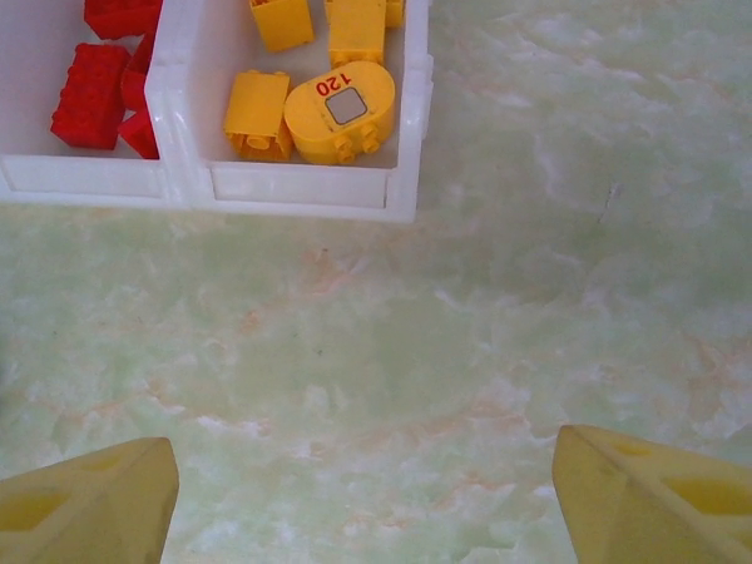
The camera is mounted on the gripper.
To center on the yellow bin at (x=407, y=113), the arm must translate right.
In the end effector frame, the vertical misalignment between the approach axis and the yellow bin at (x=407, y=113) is 1.6 in up.
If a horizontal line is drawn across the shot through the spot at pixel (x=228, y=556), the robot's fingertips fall above it.
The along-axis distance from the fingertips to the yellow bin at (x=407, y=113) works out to 6.3 in.
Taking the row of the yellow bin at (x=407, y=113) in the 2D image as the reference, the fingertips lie below it.
